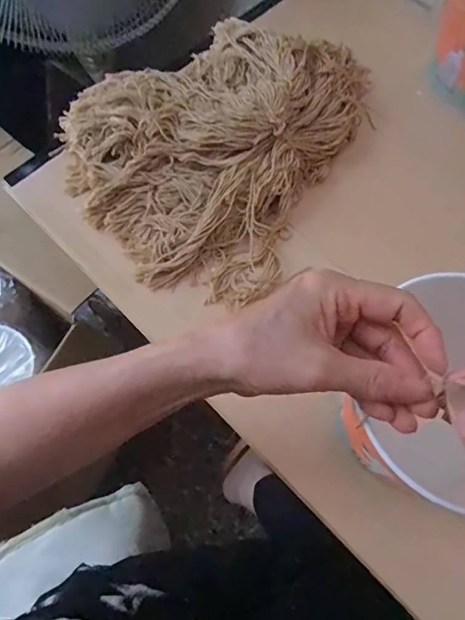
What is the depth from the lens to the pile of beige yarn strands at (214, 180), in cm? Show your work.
Edges: (59, 122), (362, 122)
Physical span across the view ≈ 34.1 cm
Apparent span = 362 - 59 = 303 px
Focal length ≈ 460 px
Depth = focal length * physical span / apparent span = 460 * 34.1 / 303 = 51.8 cm
